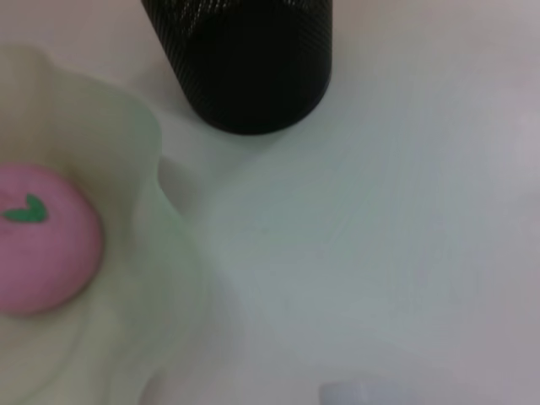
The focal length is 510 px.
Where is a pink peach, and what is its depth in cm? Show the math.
Location: (39, 241)
Edges: (51, 171), (51, 307)
Apparent span = 307 - 171 = 136 px
Actual span ≈ 5.9 cm
Depth = focal length × actual span / apparent span = 510 × 5.9 / 136 = 22.1 cm
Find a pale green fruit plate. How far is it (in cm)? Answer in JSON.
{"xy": [126, 153], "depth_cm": 21.5}
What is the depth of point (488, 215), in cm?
22.7
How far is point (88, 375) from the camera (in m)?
0.213
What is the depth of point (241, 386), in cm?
21.3
